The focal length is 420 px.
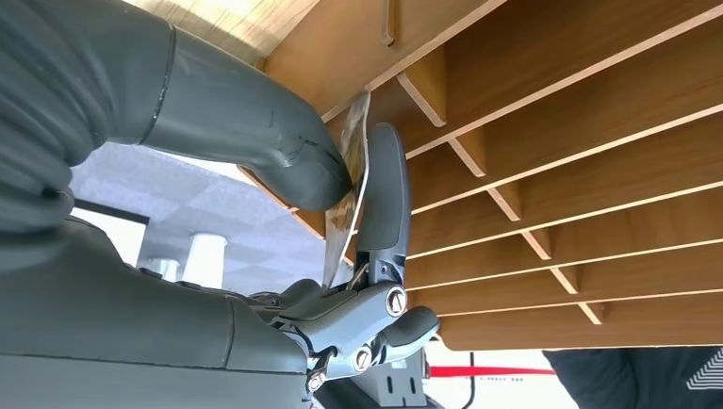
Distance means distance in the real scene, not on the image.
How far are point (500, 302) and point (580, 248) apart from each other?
0.062 metres

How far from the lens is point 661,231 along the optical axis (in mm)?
166

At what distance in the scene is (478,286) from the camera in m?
0.247

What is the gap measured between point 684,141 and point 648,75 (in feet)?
0.099

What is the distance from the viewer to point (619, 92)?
13.0 centimetres

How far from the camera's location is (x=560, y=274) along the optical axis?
19.8cm

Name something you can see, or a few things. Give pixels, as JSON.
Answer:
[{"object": "thin card", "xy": [340, 223]}]

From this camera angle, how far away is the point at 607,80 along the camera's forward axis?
0.134 m

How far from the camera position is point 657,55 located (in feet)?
0.410

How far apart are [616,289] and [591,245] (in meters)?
0.032

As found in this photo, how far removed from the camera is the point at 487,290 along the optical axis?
0.242 meters

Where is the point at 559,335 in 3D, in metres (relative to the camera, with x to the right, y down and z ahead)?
(0.113, 0.075, 0.241)

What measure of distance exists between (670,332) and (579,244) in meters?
0.074

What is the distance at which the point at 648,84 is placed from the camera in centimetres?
12.5

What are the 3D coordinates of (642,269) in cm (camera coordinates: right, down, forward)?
(12.9, 3.0, 19.4)
